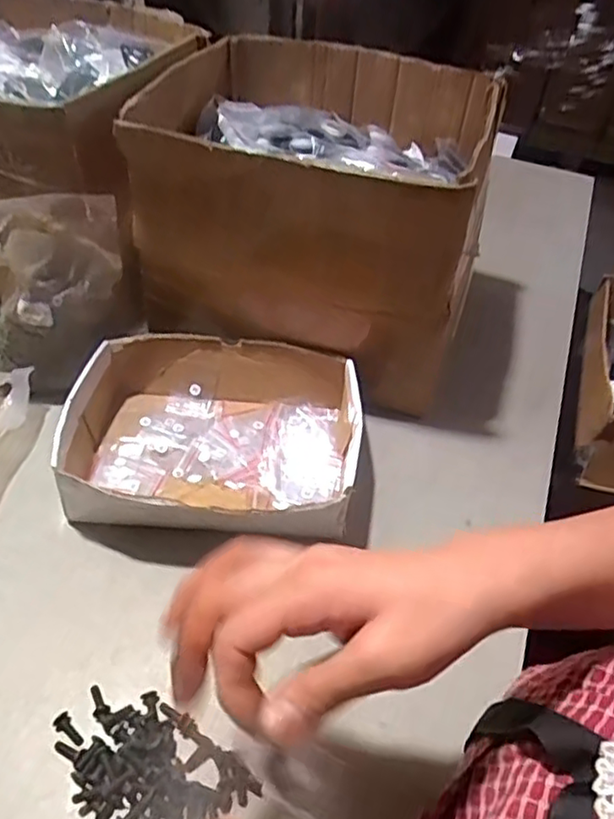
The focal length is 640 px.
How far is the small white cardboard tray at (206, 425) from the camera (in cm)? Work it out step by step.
Endpoints: (57, 423), (361, 444)
Real size ≈ 27.4 cm
Apparent size = √((361 - 57)² + (444 - 423)²) = 305 px
Depth = focal length × real size / apparent size = 640 × 27.4 / 305 = 57.5 cm
